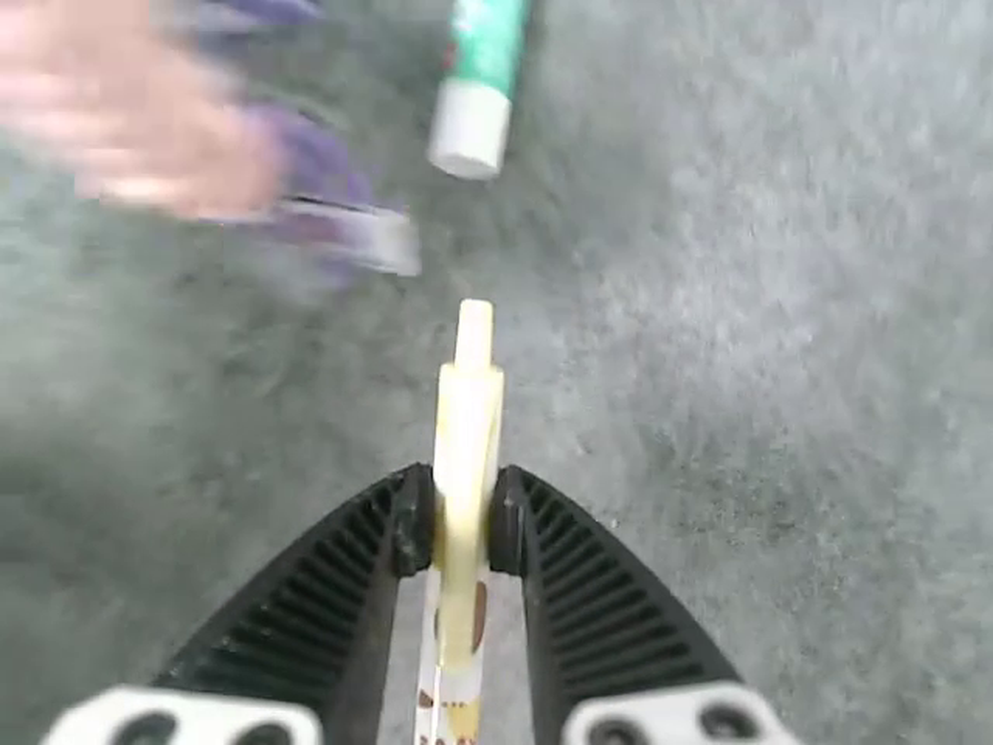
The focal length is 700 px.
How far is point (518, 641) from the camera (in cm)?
20.8
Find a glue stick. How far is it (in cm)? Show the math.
Pixel: (483, 70)
Edge pixels: (444, 80), (514, 92)
Span in the image = √((514 - 444)² + (92 - 80)²) = 71 px
True span ≈ 2.1 cm
Distance from the camera = focal length · true span / span in the image = 700 · 2.1 / 71 = 20.7 cm
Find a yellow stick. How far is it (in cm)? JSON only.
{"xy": [467, 404], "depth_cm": 12.1}
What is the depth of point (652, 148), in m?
0.218
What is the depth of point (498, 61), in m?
0.201
